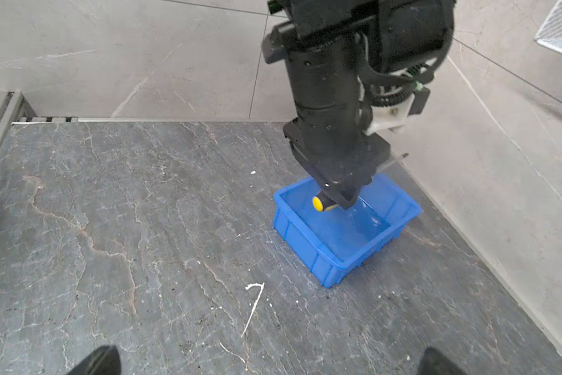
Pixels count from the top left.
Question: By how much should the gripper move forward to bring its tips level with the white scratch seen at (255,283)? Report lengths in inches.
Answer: That'd be 9.0in.

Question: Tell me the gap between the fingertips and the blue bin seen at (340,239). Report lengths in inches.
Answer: Estimated at 14.9in.

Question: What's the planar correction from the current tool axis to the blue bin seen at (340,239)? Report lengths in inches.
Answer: It's 4.2in right and 7.5in down in the gripper's frame.

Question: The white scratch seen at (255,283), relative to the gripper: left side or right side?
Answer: Left!

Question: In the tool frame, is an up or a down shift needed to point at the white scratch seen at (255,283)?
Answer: It's down.

